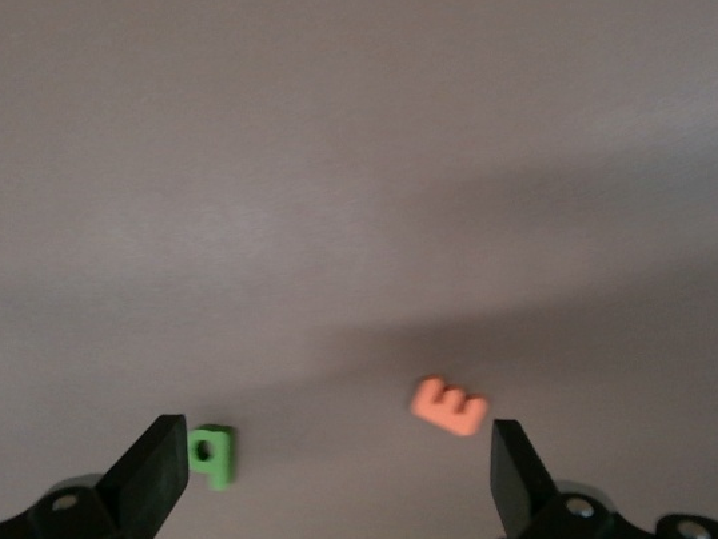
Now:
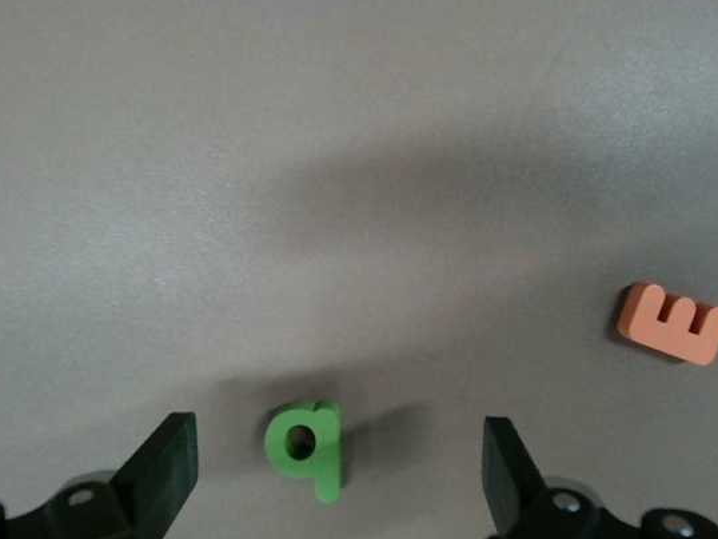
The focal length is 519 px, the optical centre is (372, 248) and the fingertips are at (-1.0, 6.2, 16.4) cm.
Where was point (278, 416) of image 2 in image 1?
[192, 432]
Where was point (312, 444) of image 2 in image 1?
[215, 452]
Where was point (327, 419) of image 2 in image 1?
[223, 438]
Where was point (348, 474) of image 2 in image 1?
[237, 474]
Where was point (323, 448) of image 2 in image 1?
[220, 456]
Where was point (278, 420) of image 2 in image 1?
[192, 434]
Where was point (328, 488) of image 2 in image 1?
[219, 482]
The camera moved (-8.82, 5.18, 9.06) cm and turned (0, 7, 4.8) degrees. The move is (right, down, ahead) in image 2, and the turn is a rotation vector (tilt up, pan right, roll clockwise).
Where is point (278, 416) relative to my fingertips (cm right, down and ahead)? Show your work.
Match in image 1: (192, 432)
Lens distortion: small
With the camera's turn undone = (192, 432) rotated by (0, -7, -4.8) degrees = (135, 459)
Shift in x = 135 − 278 = -143 px
Pixels from centre = 135 − 372 = -237 px
Depth = (focal length × move right − pixels from centre × move ahead) / shift = (519 × (-8.82) − (-237) × 9.06) / (-143) = (-4577.58 − (-2147.22)) / (-143) = -2430.36 / (-143) = 17.0 cm
Right of the camera = (x − centre x) × depth / focal length = (278 − 372) × 17.0 / 519 = -3.1 cm
Down from the camera = (y − centre y) × depth / focal length = (416 − 248) × 17.0 / 519 = 5.5 cm
From the fingertips = (right, down, depth) − fingertips = (-3.1, 5.5, 17.0) − (-1.0, 6.2, 16.4) = (-2.1, -0.7, 0.6) cm
Would closing now pinch that exact spot? maybe
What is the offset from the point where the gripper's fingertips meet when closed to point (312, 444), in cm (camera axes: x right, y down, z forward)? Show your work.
Match in image 1: (215, 452)
Lens distortion: small
With the camera's turn undone = (215, 452) rotated by (0, -7, -4.8) degrees = (162, 477)
Shift in x = 162 − 312 = -150 px
Pixels from centre = 162 − 372 = -210 px
Depth = (focal length × move right − pixels from centre × move ahead) / shift = (519 × (-8.82) − (-210) × 9.06) / (-150) = (-4577.58 − (-1902.6)) / (-150) = -2674.98 / (-150) = 17.8 cm
Right of the camera = (x − centre x) × depth / focal length = (312 − 372) × 17.8 / 519 = -2.1 cm
Down from the camera = (y − centre y) × depth / focal length = (444 − 248) × 17.8 / 519 = 6.7 cm
From the fingertips = (right, down, depth) − fingertips = (-2.1, 6.7, 17.8) − (-1.0, 6.2, 16.4) = (-1.1, 0.5, 1.4) cm
Would closing now pinch that exact spot? maybe
